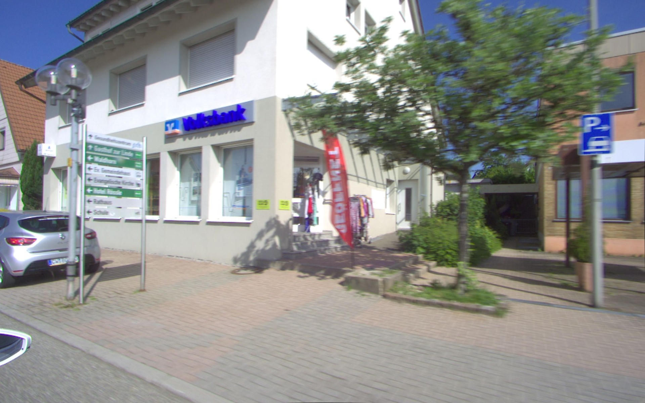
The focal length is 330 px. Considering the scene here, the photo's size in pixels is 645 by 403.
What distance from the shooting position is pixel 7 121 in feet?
67.6

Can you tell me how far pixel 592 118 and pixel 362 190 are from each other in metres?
7.23

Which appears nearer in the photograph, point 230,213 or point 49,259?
point 49,259

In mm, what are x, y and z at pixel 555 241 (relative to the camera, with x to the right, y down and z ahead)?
(8793, 1229, 12461)

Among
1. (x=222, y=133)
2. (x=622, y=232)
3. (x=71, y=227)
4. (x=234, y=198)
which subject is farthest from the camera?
(x=622, y=232)

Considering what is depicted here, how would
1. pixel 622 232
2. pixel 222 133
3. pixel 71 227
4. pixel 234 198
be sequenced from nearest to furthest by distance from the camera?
pixel 71 227 → pixel 222 133 → pixel 234 198 → pixel 622 232

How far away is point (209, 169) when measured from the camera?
29.2 feet

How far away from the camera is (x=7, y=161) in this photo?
20.2 m

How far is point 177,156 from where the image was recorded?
33.1 feet

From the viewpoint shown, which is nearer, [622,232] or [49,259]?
[49,259]

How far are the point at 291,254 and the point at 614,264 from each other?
31.8ft

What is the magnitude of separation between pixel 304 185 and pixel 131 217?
22.3ft

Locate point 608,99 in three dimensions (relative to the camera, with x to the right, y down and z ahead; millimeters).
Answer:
(3602, -1311, 4152)

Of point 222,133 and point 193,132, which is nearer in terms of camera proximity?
point 222,133

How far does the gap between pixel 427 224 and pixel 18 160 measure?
2287 centimetres

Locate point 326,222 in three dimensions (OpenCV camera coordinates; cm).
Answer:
(12, 46, 1061)

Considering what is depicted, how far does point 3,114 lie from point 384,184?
80.3 ft

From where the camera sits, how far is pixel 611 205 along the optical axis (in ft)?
38.8

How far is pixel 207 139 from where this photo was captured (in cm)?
894

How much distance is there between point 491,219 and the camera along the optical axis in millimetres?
17754

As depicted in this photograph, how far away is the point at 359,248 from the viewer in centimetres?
1050

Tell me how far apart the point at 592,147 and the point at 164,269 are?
8730 mm

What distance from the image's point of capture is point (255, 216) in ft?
26.1
